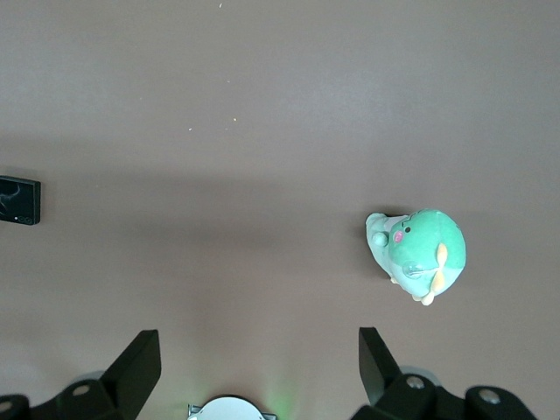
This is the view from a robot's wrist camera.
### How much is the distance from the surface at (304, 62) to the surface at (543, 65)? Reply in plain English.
A straight line from the surface at (304, 62) to the surface at (543, 65) would be 387 millimeters long.

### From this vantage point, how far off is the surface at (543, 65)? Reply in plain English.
The depth at the surface at (543, 65) is 545 millimeters.

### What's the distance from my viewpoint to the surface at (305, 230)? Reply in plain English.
Seen from the camera, the surface at (305, 230) lies at a depth of 623 millimeters.

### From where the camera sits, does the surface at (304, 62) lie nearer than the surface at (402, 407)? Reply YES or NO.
NO

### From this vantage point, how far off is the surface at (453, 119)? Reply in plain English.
The depth of the surface at (453, 119) is 569 millimeters.

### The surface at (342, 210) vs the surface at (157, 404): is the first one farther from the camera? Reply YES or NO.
NO

